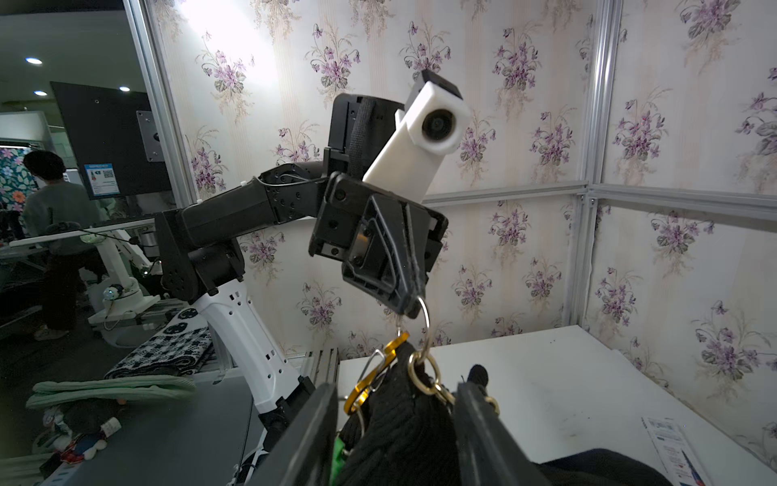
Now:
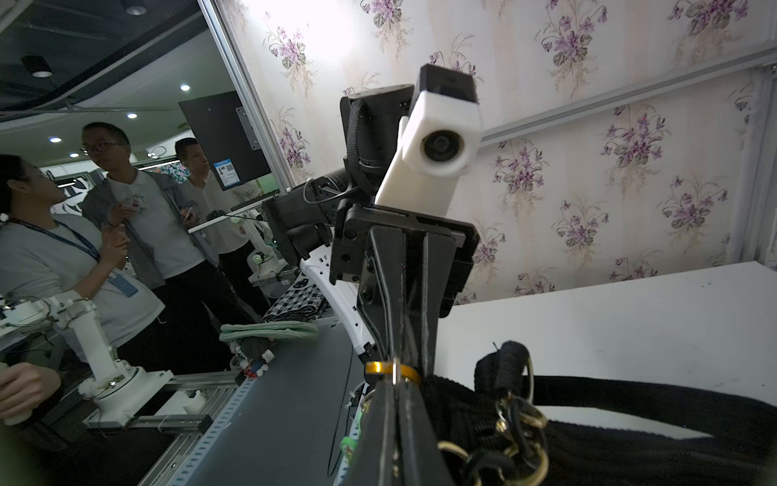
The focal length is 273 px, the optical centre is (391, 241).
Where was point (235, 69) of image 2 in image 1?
[152, 73]
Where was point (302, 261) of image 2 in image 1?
[206, 297]
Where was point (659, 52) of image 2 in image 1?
[524, 169]
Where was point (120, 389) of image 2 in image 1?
out of view
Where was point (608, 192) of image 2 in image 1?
[491, 263]
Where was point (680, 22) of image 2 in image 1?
[535, 155]
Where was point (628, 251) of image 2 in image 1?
[504, 312]
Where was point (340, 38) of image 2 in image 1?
[285, 83]
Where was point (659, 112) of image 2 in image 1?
[524, 210]
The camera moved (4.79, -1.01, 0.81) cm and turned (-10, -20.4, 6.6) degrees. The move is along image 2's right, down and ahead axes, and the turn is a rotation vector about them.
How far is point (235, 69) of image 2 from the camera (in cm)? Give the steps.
Match in image 1: (152, 73)
Lens distortion: small, but non-square pixels can throw off triangulation
Depth by eye ≈ 63.5 cm
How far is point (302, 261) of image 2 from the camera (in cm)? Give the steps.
Match in image 1: (206, 297)
Lens distortion: small
With the camera's turn undone = (206, 297) rotated by (10, 20.4, -6.6) degrees = (330, 256)
Disparity in x = 330 - 302 = 28 px
Pixels from centre = 330 - 391 = -61 px
Depth = (focal length × move right - pixels from centre × move ahead) / disparity = (273 × 4.79 - (-61) × 0.81) / 28 = (1307.67 - (-49.41)) / 28 = 1357.08 / 28 = 48.5 cm
